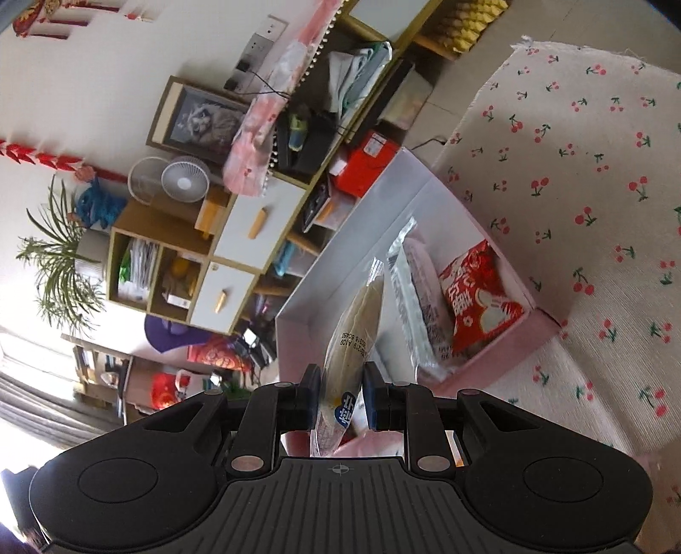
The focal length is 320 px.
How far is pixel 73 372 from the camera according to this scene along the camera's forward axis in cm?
172.3

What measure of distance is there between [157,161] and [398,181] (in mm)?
1110

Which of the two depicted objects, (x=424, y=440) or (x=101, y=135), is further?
(x=101, y=135)

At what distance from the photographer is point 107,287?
105.1cm

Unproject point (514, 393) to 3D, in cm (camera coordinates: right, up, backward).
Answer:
(10.2, -5.9, -16.3)

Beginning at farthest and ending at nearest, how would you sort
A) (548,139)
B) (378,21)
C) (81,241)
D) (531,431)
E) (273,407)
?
(81,241)
(378,21)
(548,139)
(273,407)
(531,431)

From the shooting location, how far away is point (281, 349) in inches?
13.98

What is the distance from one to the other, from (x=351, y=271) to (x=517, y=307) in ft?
0.689

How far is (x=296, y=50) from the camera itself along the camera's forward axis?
0.713 m

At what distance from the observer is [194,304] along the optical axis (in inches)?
47.61

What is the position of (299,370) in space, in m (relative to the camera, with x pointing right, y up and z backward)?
(-0.047, -0.086, -0.346)

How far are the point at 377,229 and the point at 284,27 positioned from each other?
1.023 metres

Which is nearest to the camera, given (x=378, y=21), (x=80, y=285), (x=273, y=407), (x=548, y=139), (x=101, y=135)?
(x=273, y=407)

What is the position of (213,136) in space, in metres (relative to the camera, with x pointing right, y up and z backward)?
(-0.478, 0.586, -1.010)

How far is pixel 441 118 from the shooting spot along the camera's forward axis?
0.795 meters

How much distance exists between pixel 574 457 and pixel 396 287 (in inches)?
7.73

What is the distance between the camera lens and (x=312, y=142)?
0.866m

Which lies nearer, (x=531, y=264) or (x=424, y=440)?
(x=424, y=440)

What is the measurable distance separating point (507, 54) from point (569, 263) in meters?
0.839

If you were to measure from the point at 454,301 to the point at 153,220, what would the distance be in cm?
117.1

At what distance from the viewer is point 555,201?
0.542 feet

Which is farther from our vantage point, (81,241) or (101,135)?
(81,241)

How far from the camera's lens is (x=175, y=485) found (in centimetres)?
4.6
